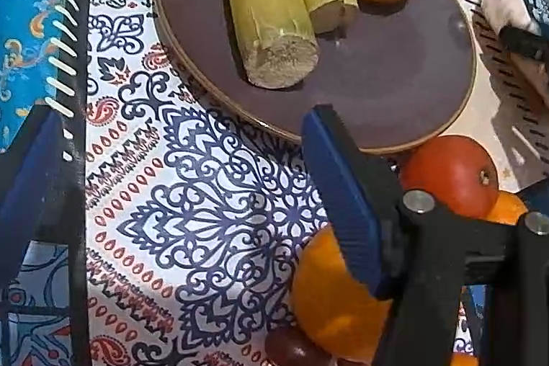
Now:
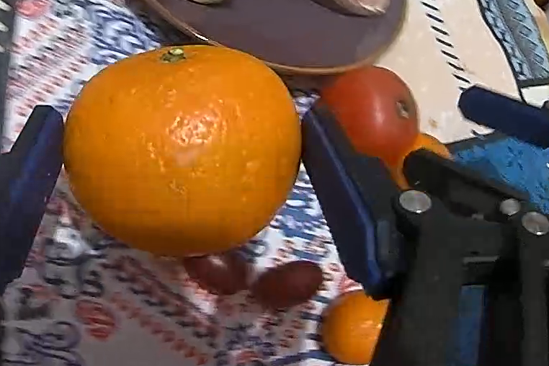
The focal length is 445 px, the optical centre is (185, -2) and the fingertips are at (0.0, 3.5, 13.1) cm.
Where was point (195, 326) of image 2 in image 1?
out of view
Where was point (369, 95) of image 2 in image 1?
[452, 171]
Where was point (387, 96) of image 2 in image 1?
[470, 166]
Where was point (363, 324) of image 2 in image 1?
out of view
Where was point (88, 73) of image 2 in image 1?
[165, 176]
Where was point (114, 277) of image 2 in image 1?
out of view
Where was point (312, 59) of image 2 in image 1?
[389, 137]
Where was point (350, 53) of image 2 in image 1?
[426, 124]
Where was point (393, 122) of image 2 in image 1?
[476, 192]
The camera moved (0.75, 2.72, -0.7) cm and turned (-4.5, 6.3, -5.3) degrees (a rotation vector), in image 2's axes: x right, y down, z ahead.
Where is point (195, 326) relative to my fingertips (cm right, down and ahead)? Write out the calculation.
Match in image 1: out of view, so can't triangulate
Depth ≈ 13.3 cm
Right of the camera ≈ 0.4 cm
Down from the camera ≈ 12.3 cm
From the fingertips = (right, down, depth) - fingertips = (0.4, 12.3, 13.3) - (0.0, 3.5, 13.1) = (0.4, 8.8, 0.2) cm
Would closing now pinch that exact spot? no
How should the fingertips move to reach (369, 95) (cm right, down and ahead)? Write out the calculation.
Match in image 1: (452, 171)
Lens distortion: too large to triangulate
Depth ≈ 17.1 cm
Right of the camera ≈ 7.7 cm
Down from the camera ≈ 4.0 cm
From the fingertips = (right, down, depth) - fingertips = (7.7, 4.0, 17.1) - (0.0, 3.5, 13.1) = (7.7, 0.5, 4.0) cm
Would closing now pinch that exact spot? no
